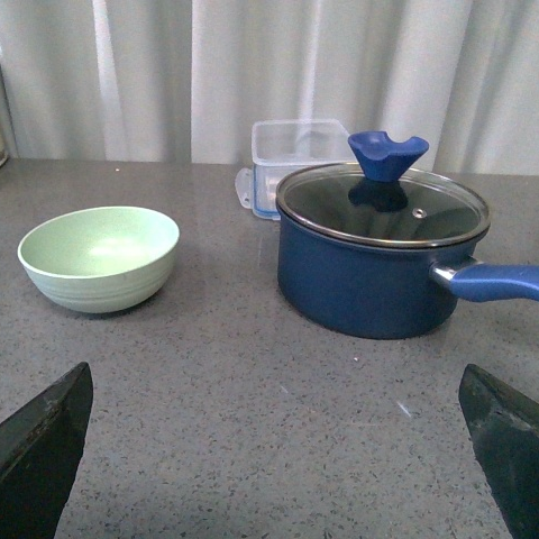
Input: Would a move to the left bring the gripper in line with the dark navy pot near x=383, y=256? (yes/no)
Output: No
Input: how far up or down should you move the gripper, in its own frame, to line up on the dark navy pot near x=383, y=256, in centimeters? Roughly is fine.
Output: 7 centimeters down
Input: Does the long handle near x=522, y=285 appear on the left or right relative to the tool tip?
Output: Right
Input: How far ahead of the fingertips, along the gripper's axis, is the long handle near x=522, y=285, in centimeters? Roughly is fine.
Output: 14 centimeters
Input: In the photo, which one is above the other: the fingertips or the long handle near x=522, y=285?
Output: The long handle near x=522, y=285
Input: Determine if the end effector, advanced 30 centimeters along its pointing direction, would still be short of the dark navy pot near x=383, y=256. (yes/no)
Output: No
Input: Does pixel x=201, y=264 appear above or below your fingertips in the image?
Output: Above
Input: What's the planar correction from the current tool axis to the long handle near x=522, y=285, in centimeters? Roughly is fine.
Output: 16 centimeters right, 6 centimeters down
